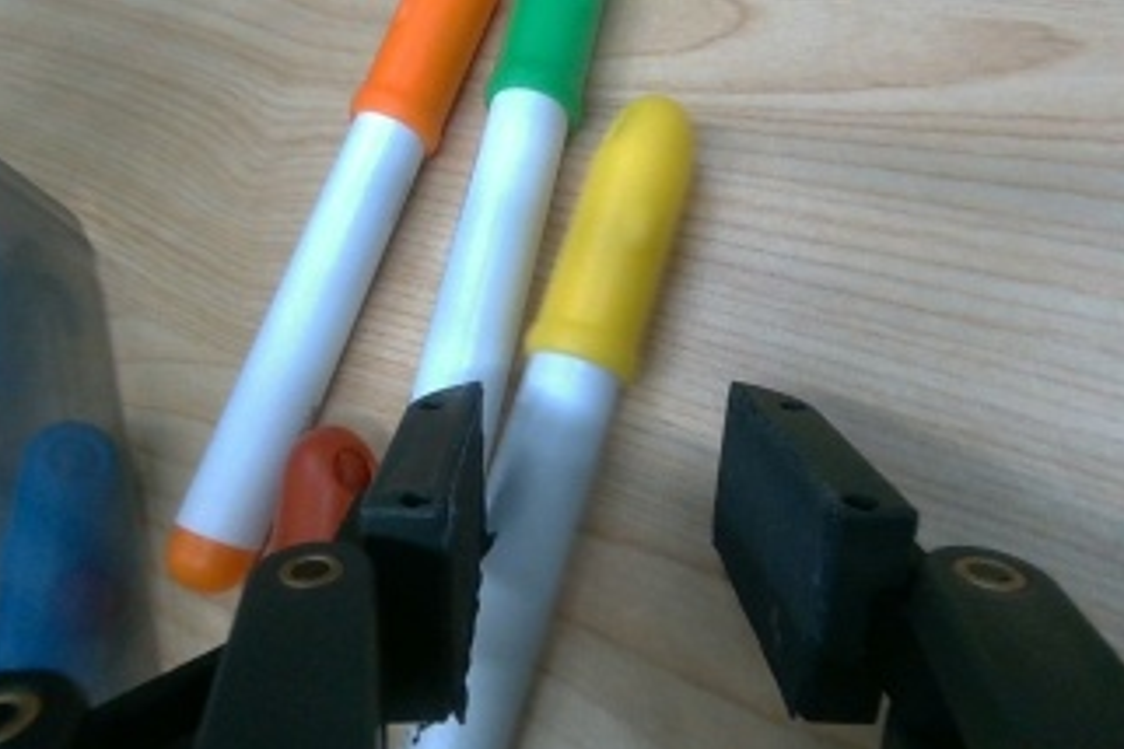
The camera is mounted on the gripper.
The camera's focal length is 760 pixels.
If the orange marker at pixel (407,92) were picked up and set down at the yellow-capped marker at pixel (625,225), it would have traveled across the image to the right.
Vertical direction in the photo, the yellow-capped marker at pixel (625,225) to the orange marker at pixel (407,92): up.
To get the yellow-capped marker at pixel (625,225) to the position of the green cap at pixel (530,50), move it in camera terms 0.01 m left, 0.03 m up and 0.01 m forward.
